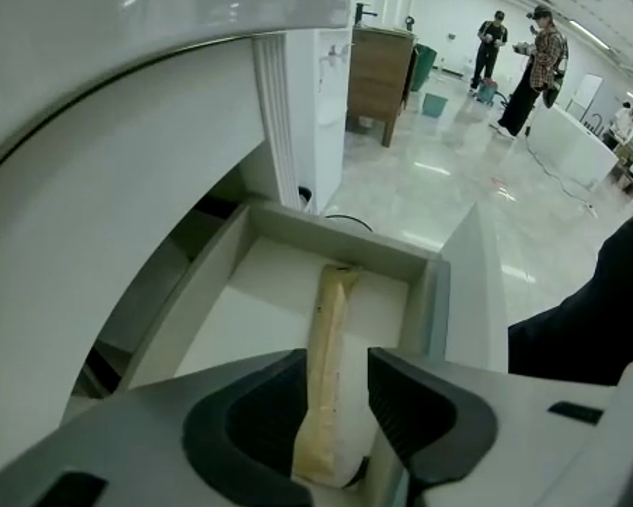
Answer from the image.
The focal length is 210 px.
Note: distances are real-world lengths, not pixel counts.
straight-line distance the point at 208,273 to the point at 416,306: 21.9 centimeters
range the point at 214,153 to the drawer near 229,295: 16.2 centimeters
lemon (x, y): Not found
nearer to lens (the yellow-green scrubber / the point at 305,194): Not found
tan packet pixel: 326,325
